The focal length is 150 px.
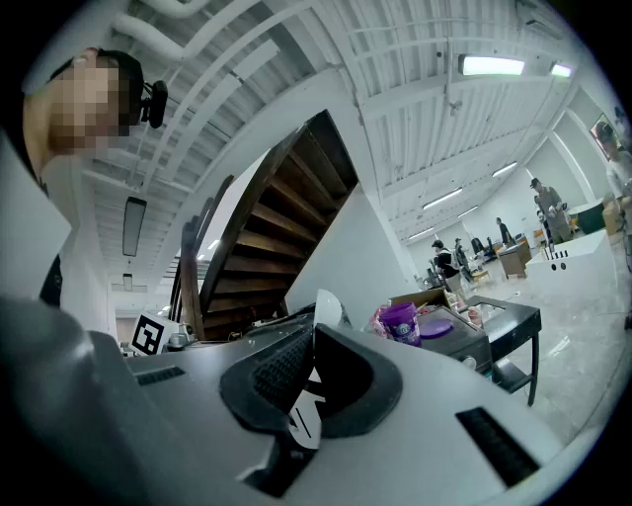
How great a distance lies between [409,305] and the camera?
0.614m

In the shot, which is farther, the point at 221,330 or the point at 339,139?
the point at 221,330

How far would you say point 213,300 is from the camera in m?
1.366

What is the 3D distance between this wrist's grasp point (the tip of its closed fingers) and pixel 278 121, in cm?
128.2

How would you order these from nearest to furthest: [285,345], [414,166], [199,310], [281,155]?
[285,345]
[281,155]
[199,310]
[414,166]

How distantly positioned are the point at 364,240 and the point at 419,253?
3.861m

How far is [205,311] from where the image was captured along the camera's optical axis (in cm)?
125.0

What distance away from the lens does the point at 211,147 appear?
1.020 meters

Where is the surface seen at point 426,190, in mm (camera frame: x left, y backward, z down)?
(-2517, -2746, -1386)

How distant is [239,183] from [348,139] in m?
1.091

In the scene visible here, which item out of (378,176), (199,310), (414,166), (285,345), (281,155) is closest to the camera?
(285,345)

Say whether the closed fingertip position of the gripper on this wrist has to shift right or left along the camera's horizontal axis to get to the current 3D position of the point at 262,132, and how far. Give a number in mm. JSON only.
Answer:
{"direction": "left", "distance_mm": 385}

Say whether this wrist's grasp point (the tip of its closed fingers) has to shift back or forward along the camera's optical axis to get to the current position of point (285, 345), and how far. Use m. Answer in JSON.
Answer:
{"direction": "back", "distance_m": 0.028}

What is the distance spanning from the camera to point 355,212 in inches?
79.71

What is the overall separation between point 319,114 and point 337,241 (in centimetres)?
150.6

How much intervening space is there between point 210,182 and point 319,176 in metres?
1.115

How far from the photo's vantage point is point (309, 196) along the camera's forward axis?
161.6 cm

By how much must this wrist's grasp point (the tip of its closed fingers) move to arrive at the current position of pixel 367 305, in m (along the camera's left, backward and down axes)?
(-0.690, -1.670, 0.638)

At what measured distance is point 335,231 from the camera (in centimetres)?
209.5

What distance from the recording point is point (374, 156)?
4.691 feet

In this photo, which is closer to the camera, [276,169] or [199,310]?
[276,169]

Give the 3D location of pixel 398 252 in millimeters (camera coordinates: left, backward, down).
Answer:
(-1195, -1948, 11)

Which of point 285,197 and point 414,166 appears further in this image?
point 414,166

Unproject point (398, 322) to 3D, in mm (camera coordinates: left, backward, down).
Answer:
(-342, -524, 289)

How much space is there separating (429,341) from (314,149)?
1.586 meters

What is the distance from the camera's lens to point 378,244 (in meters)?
1.842

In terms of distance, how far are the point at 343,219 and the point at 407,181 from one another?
149.8 centimetres
